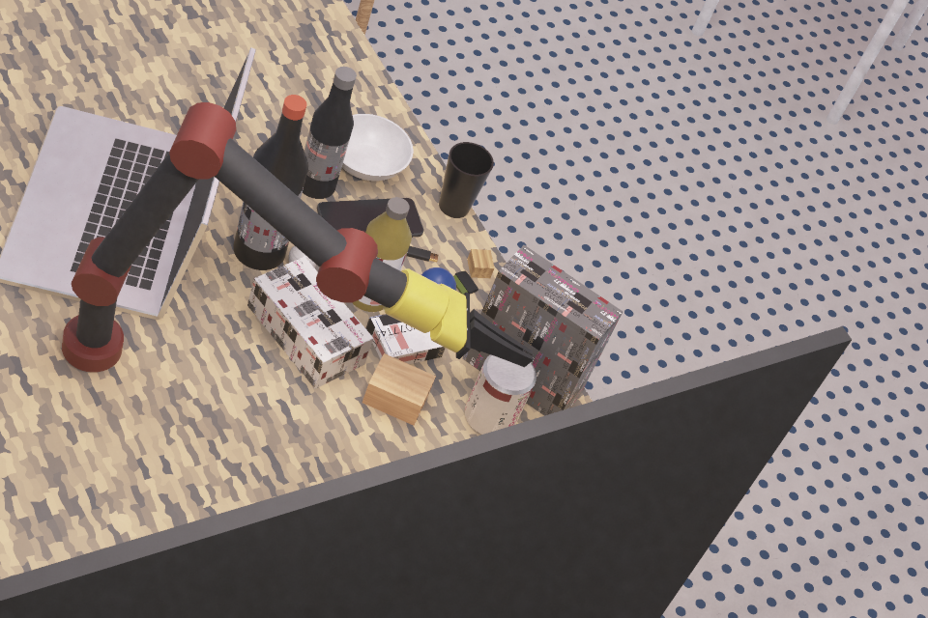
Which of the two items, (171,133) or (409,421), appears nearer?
(409,421)

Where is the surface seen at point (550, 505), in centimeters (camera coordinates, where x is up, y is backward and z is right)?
(-22.0, -192.7, 9.7)

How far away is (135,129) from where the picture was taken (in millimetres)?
2549

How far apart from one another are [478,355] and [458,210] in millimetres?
279

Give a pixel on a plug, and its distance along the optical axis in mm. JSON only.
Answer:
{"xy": [421, 254], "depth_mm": 2541}

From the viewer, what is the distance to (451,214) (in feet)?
8.560

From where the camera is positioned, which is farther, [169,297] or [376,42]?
[376,42]

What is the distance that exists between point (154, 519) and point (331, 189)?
627 mm

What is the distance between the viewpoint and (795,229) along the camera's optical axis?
12.278 ft

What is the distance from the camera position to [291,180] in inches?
91.35

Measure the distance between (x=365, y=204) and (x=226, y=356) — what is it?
364 millimetres

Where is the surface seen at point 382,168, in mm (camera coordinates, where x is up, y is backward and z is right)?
(215, -2637, -125)

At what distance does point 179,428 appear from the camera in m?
2.257

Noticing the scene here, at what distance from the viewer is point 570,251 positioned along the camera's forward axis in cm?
353.4

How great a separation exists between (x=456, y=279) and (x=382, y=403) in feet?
0.900

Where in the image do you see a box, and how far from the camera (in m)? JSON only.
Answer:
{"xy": [309, 323], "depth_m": 2.340}

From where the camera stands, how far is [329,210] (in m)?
2.549

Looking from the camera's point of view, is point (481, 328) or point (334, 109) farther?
point (334, 109)

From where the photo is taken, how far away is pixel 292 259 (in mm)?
2448
